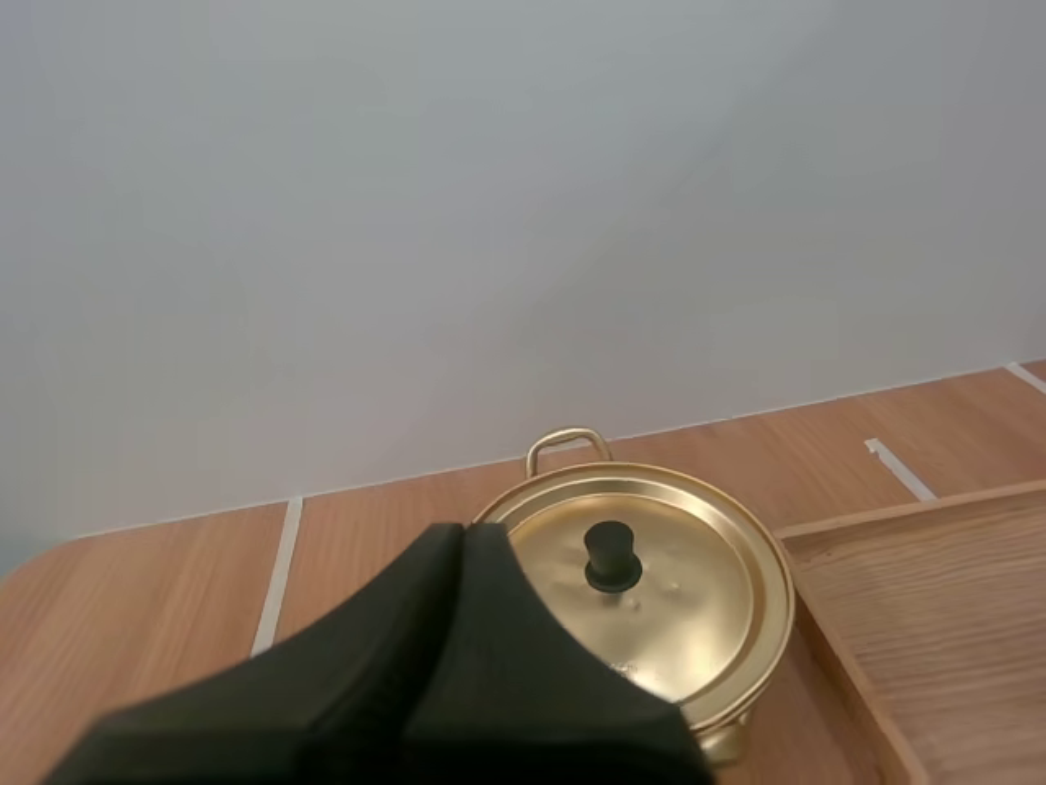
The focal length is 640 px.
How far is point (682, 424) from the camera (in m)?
0.530
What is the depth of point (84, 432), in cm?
45.4
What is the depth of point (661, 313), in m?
0.472
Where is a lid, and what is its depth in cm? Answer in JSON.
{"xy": [648, 563], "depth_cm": 31.5}
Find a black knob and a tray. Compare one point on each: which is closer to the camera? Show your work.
Black knob: at (615, 568), depth ≈ 29.9 cm
Tray: at (920, 596), depth ≈ 35.6 cm
Compare the depths: 29.9 < 35.6
Answer: black knob
